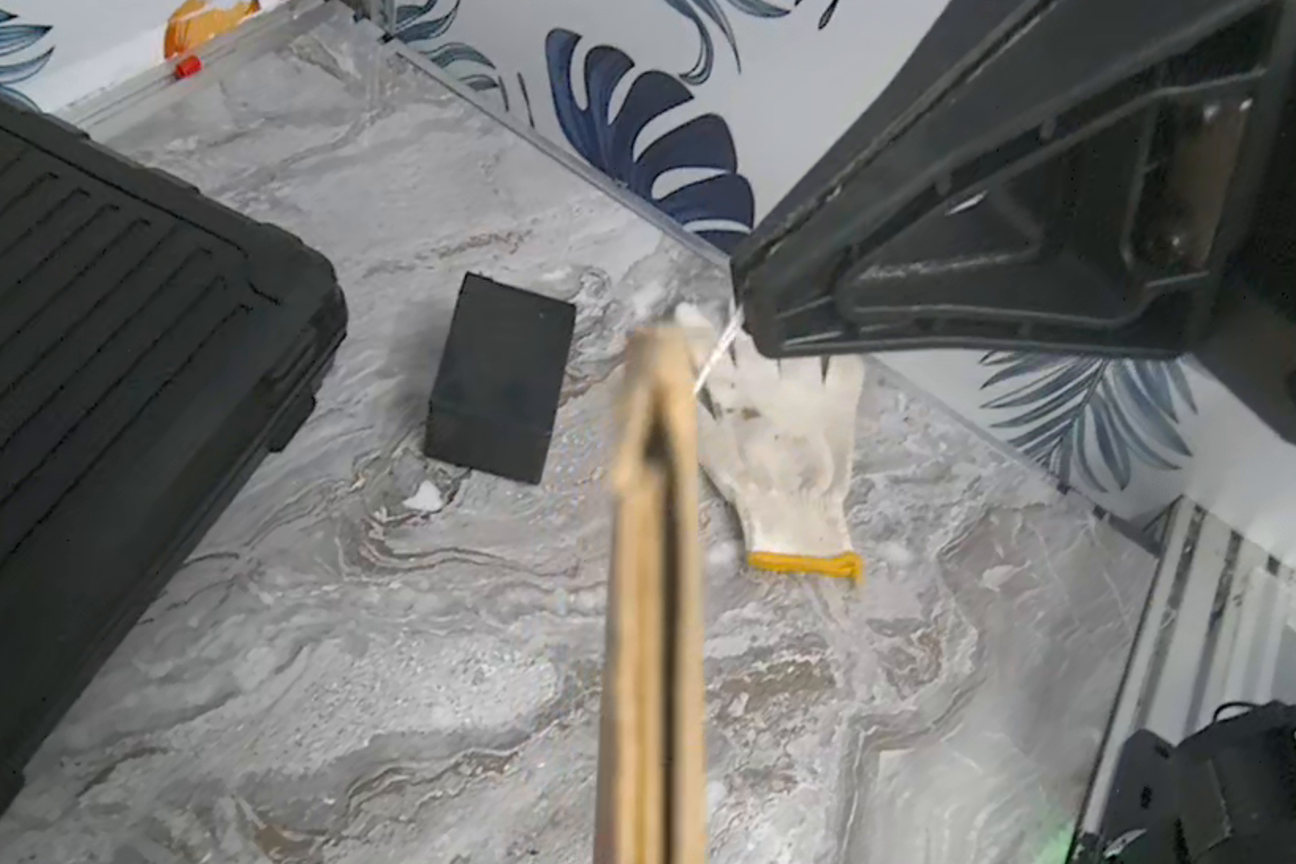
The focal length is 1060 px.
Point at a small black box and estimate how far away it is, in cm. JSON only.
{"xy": [500, 371], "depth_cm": 61.0}
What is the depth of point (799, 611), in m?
0.622
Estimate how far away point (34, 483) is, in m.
0.447
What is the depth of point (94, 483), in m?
0.456
